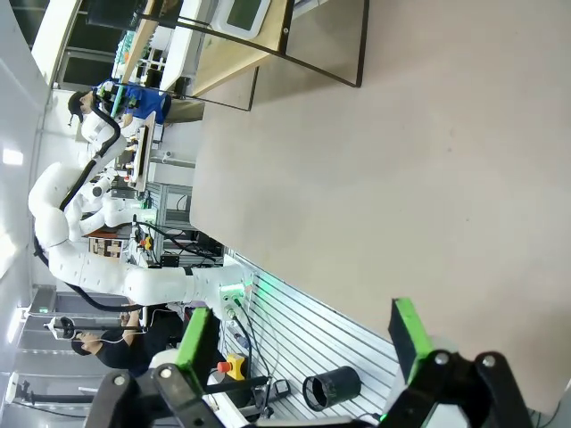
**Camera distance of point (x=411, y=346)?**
104mm.

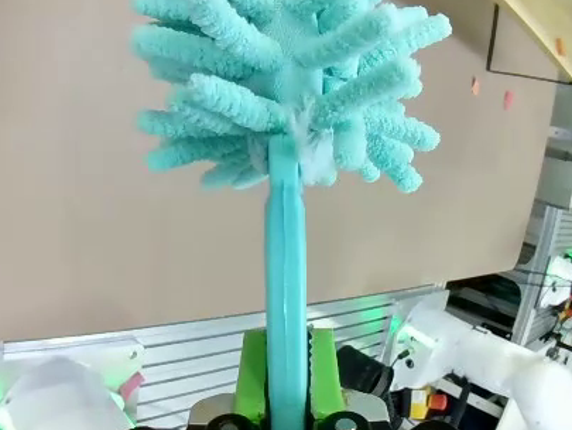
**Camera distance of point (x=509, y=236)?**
1052mm.

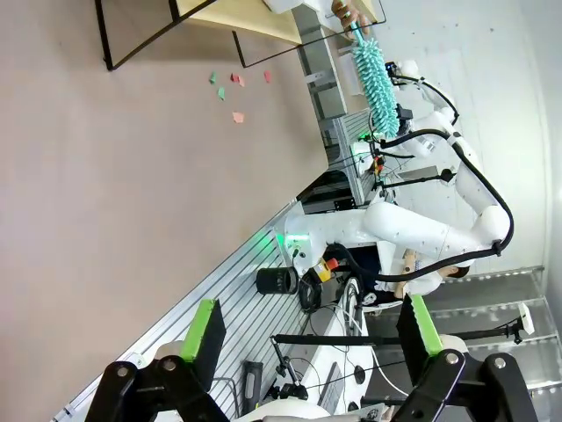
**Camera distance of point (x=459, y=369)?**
82mm.

